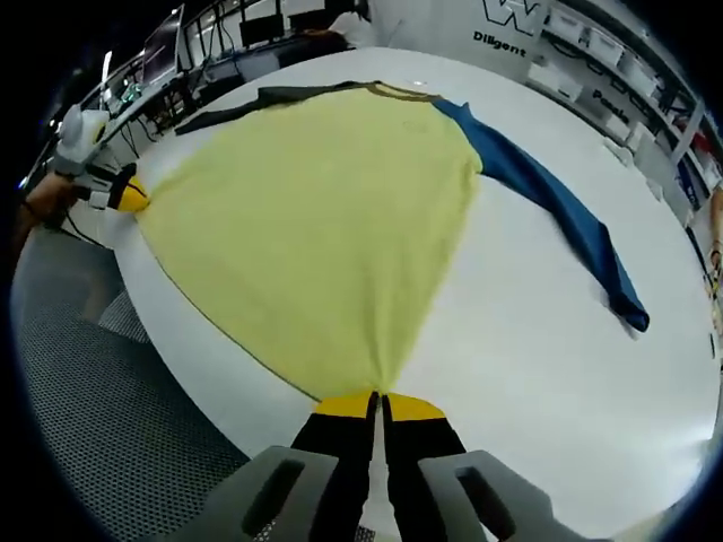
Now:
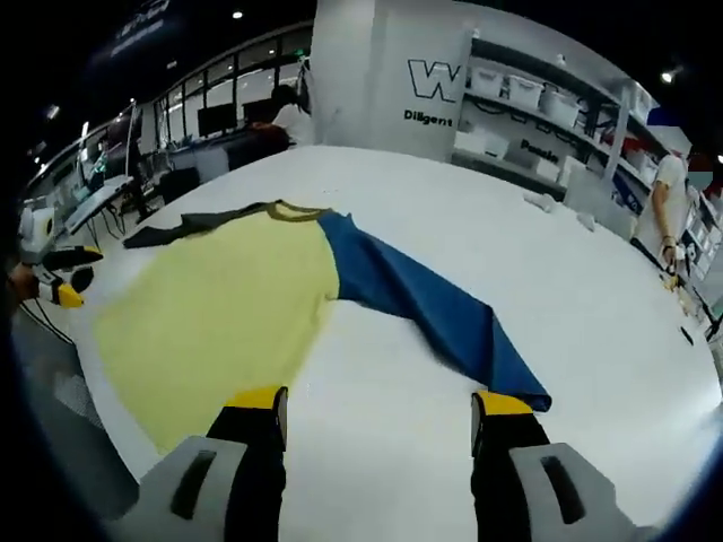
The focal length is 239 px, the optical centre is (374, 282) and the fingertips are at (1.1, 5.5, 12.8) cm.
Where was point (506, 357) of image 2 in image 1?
[621, 269]
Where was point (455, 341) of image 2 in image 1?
[588, 242]
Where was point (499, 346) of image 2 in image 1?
[616, 258]
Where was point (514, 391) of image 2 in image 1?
[630, 300]
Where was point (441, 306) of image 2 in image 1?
[572, 208]
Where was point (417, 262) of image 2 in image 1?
[542, 164]
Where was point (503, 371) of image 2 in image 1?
[623, 279]
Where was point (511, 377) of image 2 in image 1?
[627, 287]
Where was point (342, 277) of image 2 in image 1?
[482, 155]
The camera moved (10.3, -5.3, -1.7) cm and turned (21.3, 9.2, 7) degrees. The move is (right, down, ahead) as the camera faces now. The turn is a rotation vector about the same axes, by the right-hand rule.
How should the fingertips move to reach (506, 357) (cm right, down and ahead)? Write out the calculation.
In image 1: (621, 269)
Lens distortion: too large to triangulate
Depth by eye ≈ 20.6 cm
Right of the camera ≈ 13.2 cm
Down from the camera ≈ 7.5 cm
Offset = (right, down, depth) - fingertips = (13.2, 7.5, 20.6) - (1.1, 5.5, 12.8) = (12.1, 2.0, 7.8) cm
Would the fingertips close on that exact spot? no
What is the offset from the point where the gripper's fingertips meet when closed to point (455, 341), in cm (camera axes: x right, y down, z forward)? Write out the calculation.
In image 1: (588, 242)
Lens distortion: too large to triangulate
Depth by eye ≈ 22.4 cm
Right of the camera ≈ 8.1 cm
Down from the camera ≈ 5.9 cm
Offset = (right, down, depth) - fingertips = (8.1, 5.9, 22.4) - (1.1, 5.5, 12.8) = (7.0, 0.4, 9.6) cm
Would the fingertips close on that exact spot? no
